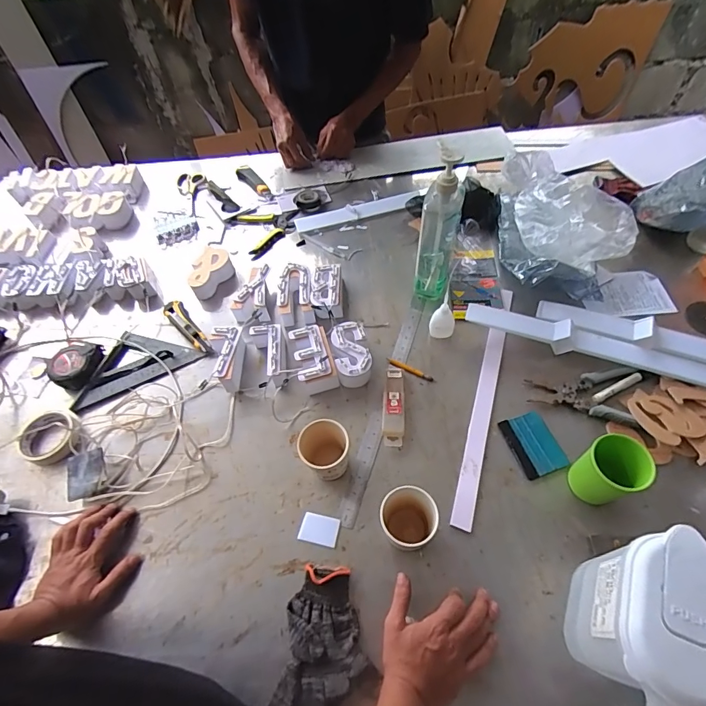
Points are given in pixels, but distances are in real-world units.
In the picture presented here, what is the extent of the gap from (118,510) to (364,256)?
2.203 ft

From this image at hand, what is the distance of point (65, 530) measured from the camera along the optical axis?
60.3 centimetres

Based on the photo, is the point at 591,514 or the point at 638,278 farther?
the point at 638,278

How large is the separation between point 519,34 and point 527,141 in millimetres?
787

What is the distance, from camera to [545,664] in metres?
0.509

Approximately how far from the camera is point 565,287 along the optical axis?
802mm

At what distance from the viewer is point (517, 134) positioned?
46.11 inches

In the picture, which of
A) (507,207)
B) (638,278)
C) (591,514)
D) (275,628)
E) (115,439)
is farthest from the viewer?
(507,207)

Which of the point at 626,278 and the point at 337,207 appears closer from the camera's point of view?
the point at 626,278

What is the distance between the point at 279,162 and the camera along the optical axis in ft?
3.708

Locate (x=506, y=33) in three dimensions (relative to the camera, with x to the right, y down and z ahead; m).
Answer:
(0.573, -1.196, 1.548)

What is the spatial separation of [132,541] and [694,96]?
2674 millimetres

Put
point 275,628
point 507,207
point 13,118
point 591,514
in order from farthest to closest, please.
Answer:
point 13,118, point 507,207, point 591,514, point 275,628

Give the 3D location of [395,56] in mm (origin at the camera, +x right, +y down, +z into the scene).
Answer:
(112, -777, 1085)

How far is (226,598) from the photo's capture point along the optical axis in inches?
22.40

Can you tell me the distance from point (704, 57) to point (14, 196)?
102.29 inches

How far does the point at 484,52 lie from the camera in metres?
1.590

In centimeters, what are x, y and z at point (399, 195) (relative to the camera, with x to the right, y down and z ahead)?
(11.4, -38.7, 101.4)

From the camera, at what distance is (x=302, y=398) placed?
729 millimetres

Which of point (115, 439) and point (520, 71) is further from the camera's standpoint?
point (520, 71)

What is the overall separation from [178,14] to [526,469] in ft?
6.500

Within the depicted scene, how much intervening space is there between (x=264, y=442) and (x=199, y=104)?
1762mm

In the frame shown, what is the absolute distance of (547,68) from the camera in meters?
1.662
